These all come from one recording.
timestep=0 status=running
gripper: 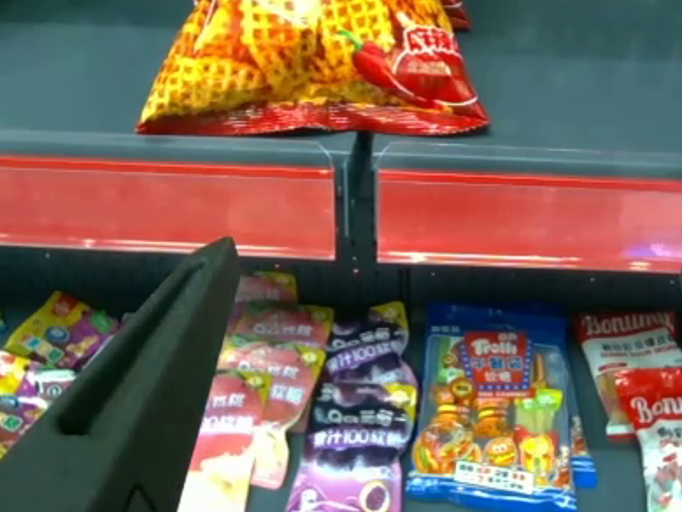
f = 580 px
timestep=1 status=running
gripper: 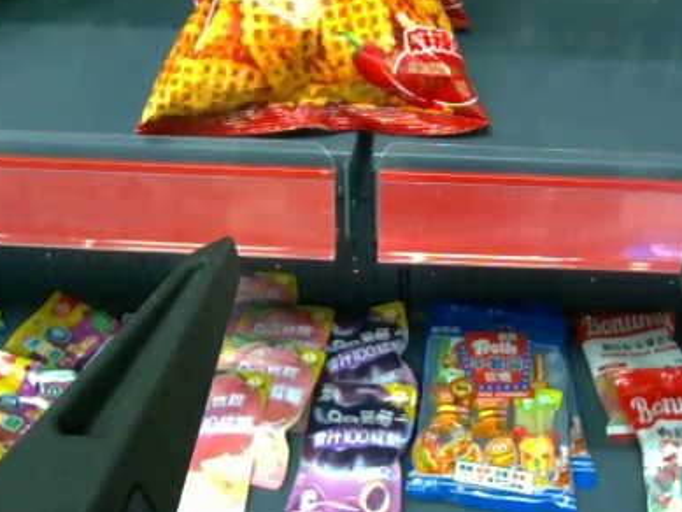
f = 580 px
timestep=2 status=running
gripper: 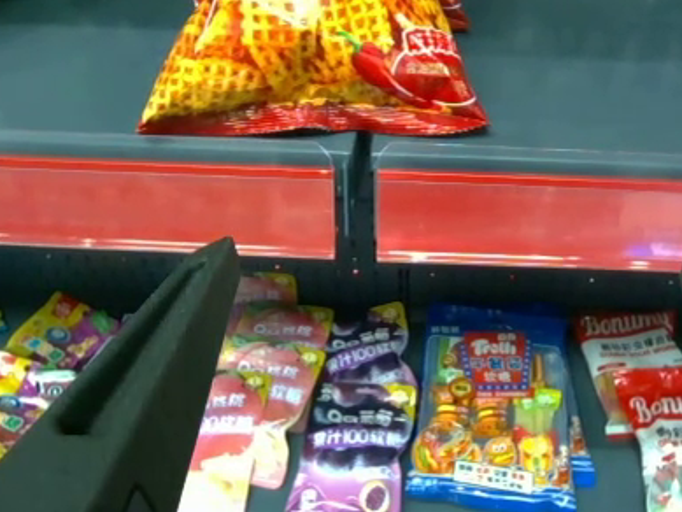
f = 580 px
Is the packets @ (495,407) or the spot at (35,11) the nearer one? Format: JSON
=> {"estimate": "spot at (35,11)"}
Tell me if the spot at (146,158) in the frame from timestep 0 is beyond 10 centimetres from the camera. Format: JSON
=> {"estimate": true}
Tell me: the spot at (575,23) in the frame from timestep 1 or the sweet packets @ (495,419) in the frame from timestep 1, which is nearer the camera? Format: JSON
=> {"estimate": "spot at (575,23) in the frame from timestep 1"}
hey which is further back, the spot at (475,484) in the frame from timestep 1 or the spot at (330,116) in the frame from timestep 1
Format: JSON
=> {"estimate": "spot at (475,484) in the frame from timestep 1"}
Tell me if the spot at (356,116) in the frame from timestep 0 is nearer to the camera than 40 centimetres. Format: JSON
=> {"estimate": true}
